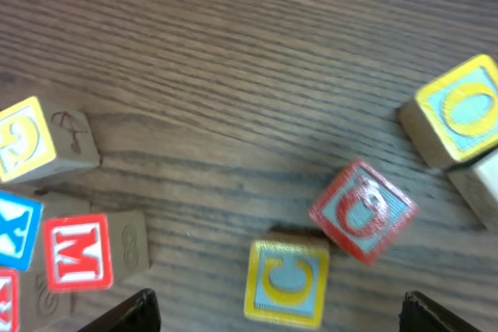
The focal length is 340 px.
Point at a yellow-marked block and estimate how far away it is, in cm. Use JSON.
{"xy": [463, 114], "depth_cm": 11.7}
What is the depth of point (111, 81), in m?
0.17
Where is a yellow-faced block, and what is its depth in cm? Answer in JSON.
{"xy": [37, 134], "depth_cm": 14.1}
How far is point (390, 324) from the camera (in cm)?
14.8
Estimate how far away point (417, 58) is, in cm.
15.0
